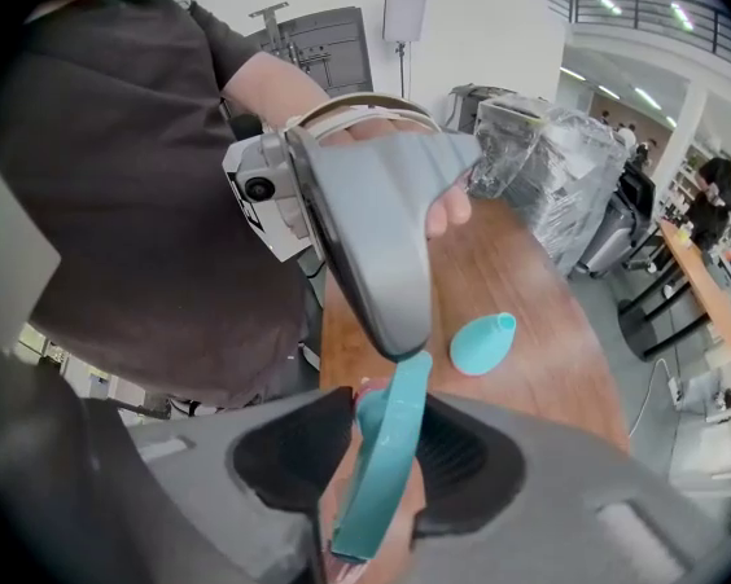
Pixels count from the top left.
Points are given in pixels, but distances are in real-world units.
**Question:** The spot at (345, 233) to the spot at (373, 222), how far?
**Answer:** approx. 1.1 cm

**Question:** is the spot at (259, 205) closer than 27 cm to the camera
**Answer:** yes

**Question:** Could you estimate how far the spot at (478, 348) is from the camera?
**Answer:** approx. 23.1 cm

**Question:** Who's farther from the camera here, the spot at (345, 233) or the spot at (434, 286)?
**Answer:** the spot at (434, 286)

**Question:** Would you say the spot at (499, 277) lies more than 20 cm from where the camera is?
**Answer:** yes

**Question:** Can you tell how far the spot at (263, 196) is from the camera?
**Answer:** approx. 12.2 cm

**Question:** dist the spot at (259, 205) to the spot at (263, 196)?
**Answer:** approx. 1.7 cm

